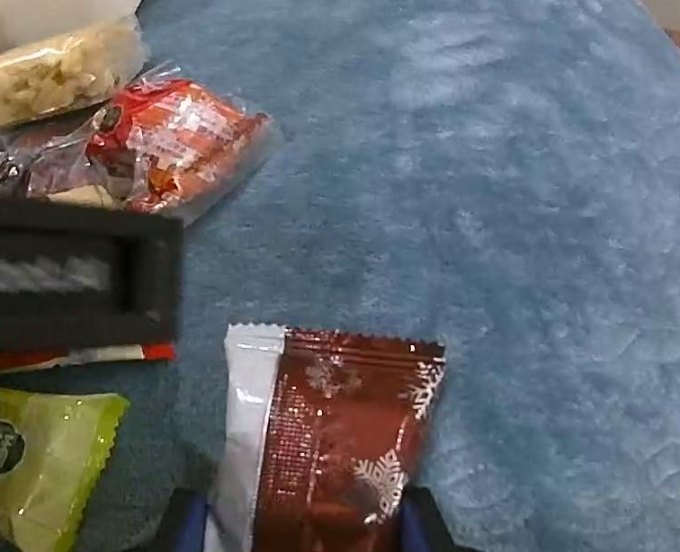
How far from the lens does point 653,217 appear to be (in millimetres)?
165

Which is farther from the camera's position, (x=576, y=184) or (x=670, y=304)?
(x=576, y=184)

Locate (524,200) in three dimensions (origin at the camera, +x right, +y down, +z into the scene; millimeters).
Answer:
(59, -25, 169)

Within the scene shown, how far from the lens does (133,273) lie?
7.8 cm

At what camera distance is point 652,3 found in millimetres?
803

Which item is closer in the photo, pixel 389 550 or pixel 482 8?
pixel 389 550

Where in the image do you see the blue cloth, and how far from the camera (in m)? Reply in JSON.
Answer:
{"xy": [569, 191], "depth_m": 0.171}

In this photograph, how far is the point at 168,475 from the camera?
124 millimetres

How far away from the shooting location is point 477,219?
16.4cm

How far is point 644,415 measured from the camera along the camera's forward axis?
0.127m

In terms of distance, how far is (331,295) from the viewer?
0.494 feet

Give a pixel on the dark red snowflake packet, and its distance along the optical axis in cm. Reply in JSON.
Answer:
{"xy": [335, 506], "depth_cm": 10.6}

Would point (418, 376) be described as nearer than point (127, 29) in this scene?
Yes

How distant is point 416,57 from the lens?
8.51 inches

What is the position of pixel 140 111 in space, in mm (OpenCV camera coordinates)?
(-60, -52, 157)

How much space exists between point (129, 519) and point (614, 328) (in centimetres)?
13.9

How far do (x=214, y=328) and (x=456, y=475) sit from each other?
7.4 cm

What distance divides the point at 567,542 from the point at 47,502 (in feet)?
0.405

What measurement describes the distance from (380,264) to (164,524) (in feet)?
0.303
